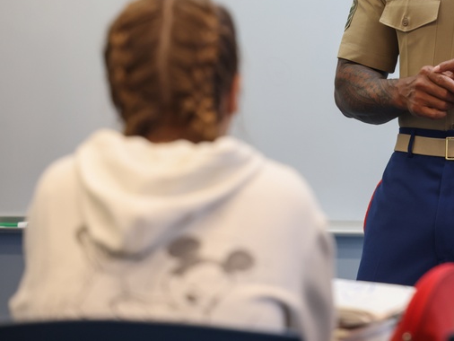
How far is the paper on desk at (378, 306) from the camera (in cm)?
340.9
